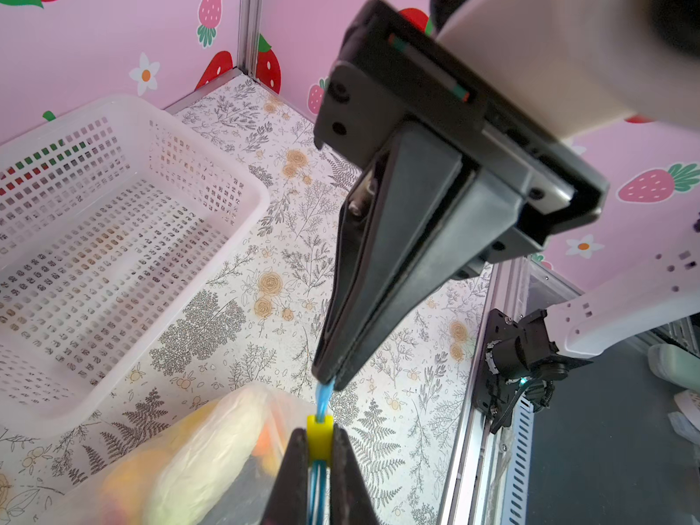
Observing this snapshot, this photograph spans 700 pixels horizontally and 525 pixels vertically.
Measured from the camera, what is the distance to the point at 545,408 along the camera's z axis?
1.826 ft

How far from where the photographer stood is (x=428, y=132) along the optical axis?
0.09 metres

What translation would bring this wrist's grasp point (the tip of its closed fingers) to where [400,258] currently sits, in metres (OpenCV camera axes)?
(0.025, -0.056, 0.002)

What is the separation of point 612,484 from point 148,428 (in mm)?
743

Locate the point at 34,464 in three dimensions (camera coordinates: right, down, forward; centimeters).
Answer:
(-33.2, 19.8, 26.7)

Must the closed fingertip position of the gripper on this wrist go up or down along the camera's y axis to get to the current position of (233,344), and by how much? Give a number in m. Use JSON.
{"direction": "down", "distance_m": 0.055}

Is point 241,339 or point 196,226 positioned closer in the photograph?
point 241,339

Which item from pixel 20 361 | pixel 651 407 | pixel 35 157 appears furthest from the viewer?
pixel 651 407

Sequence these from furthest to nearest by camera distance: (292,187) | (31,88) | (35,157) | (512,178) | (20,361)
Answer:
(292,187) > (31,88) > (35,157) > (20,361) > (512,178)

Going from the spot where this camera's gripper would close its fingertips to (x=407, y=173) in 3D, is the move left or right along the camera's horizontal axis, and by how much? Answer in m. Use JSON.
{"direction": "right", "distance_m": 0.027}

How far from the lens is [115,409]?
1.033 feet

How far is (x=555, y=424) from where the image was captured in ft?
1.81

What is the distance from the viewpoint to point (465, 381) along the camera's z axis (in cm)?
52.2

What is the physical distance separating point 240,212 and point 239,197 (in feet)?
0.08

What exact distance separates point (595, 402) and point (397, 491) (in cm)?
46.2

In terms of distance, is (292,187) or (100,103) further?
(292,187)

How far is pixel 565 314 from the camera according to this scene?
17.09 inches

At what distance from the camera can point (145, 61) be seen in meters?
0.48

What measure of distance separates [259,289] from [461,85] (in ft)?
1.35

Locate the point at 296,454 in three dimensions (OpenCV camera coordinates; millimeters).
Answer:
(-15, 49, 77)

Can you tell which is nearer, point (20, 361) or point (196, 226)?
point (20, 361)

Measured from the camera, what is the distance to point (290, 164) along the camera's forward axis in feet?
1.98

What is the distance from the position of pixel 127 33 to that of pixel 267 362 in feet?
1.71

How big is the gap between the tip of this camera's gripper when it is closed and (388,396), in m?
0.40

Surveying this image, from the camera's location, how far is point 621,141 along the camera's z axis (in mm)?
548

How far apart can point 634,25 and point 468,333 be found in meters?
0.57

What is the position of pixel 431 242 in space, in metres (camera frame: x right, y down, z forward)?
(0.024, -0.005, 0.093)
